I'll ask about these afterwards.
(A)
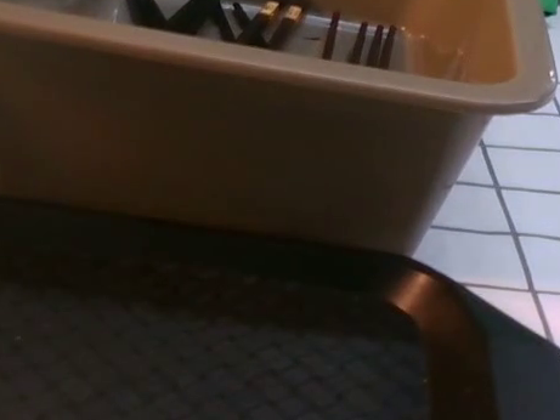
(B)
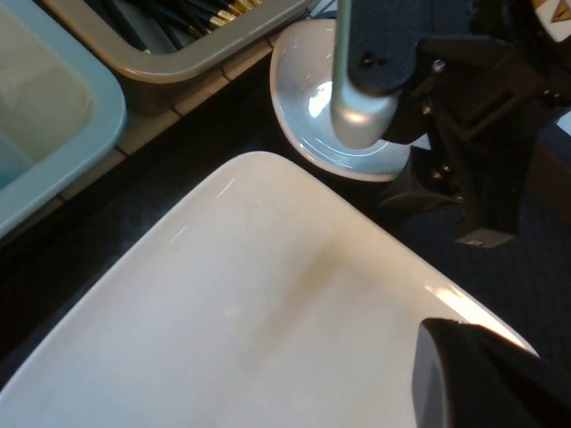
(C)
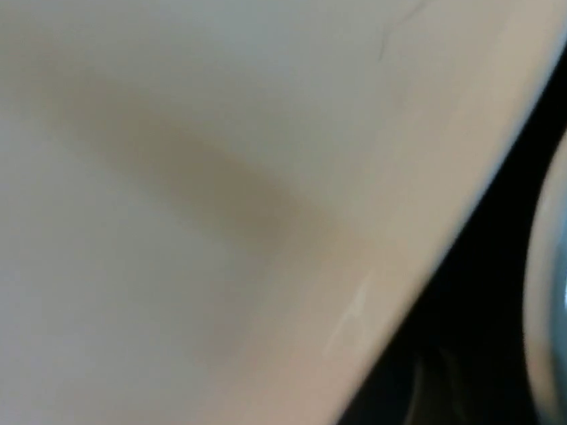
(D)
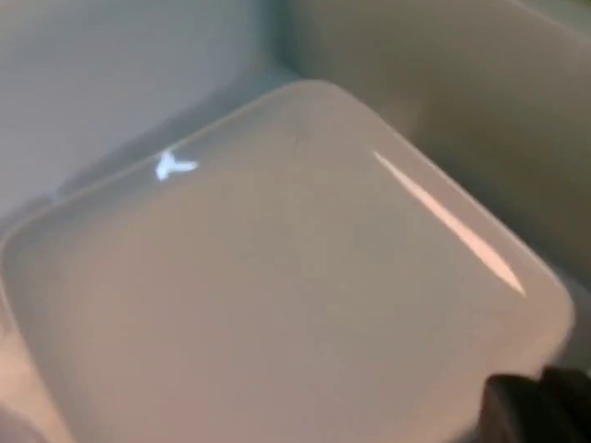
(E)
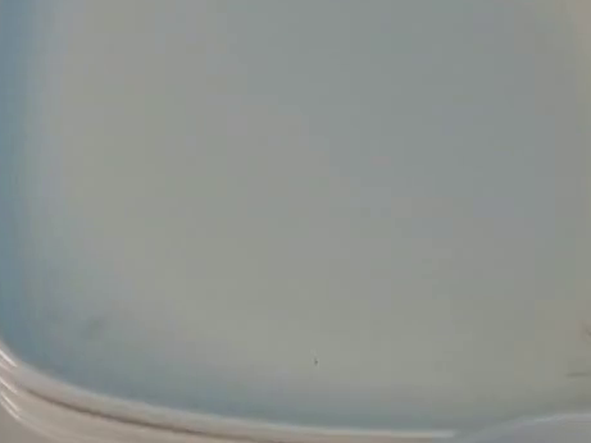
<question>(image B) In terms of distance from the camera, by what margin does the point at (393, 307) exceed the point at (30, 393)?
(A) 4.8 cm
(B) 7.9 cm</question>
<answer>(B) 7.9 cm</answer>
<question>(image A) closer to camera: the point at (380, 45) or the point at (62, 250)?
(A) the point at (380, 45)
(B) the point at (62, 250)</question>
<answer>(B) the point at (62, 250)</answer>
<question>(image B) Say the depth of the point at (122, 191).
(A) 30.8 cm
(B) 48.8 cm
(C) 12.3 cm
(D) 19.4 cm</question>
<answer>(A) 30.8 cm</answer>
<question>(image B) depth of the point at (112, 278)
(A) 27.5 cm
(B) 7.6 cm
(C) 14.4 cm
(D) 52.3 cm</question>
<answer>(A) 27.5 cm</answer>
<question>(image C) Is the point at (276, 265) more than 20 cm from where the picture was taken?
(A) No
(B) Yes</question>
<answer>(A) No</answer>
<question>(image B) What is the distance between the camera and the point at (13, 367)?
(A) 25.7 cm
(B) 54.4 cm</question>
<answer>(A) 25.7 cm</answer>
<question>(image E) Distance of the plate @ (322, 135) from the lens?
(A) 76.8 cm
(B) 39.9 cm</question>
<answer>(B) 39.9 cm</answer>
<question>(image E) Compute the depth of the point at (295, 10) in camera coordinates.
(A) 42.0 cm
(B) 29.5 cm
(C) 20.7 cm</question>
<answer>(A) 42.0 cm</answer>
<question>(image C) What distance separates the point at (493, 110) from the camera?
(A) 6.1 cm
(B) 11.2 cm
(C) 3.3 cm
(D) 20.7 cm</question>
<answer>(B) 11.2 cm</answer>
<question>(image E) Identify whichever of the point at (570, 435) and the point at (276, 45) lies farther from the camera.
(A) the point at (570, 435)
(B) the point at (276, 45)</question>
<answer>(B) the point at (276, 45)</answer>
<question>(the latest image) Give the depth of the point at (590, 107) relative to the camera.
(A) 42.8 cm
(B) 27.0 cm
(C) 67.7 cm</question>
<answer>(A) 42.8 cm</answer>
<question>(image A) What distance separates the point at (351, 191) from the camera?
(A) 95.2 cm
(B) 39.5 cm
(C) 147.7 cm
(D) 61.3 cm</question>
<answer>(B) 39.5 cm</answer>
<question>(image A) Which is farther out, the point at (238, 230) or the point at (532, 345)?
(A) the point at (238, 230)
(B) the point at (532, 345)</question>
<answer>(A) the point at (238, 230)</answer>
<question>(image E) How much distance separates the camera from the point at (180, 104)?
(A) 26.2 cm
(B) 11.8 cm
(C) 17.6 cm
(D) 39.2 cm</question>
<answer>(D) 39.2 cm</answer>
